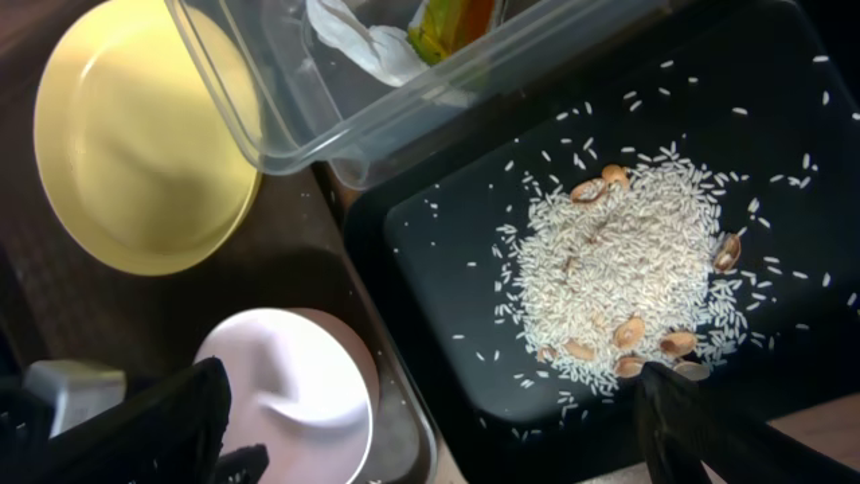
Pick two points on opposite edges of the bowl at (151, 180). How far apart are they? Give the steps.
Physical span ≈ 18.1 cm
Edges: (67, 32), (195, 262)
Span in pixels = √((195 − 67)² + (262 − 32)²) = 263 px
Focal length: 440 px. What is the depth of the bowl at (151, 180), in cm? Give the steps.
Distance = focal length × physical span ÷ span in pixels = 440 × 18.1 ÷ 263 = 30.3 cm
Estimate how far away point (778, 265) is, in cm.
22.4
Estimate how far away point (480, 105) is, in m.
0.24
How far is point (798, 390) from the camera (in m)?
0.21
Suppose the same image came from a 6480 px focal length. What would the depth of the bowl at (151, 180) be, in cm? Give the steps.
Distance = focal length × physical span ÷ span in pixels = 6480 × 18.1 ÷ 263 = 446.0 cm
